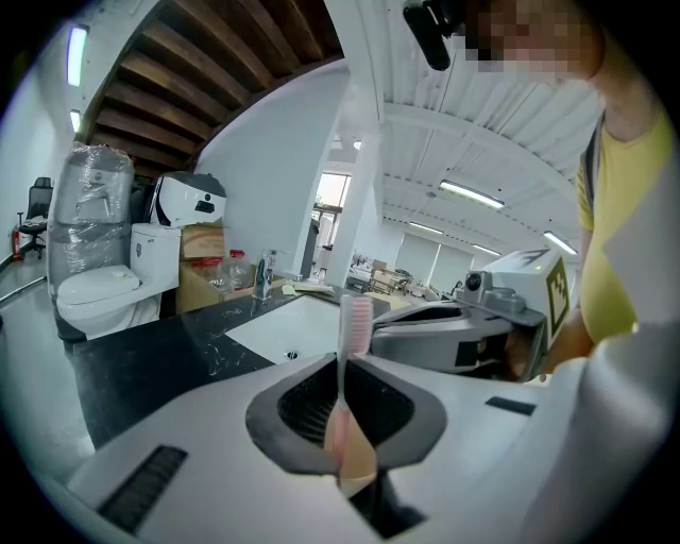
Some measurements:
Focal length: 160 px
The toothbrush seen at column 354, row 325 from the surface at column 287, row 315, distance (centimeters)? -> They're about 44.5 cm apart.
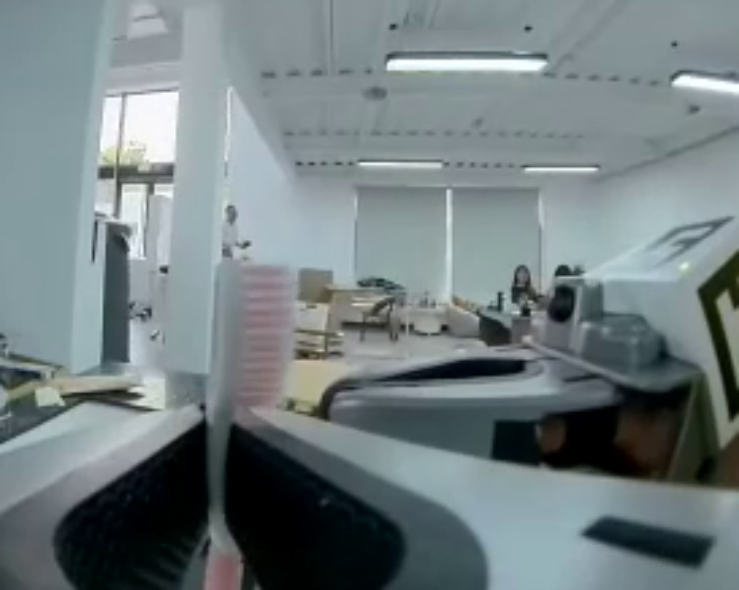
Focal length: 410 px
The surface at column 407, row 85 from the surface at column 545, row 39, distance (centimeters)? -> They're about 124.1 cm apart.
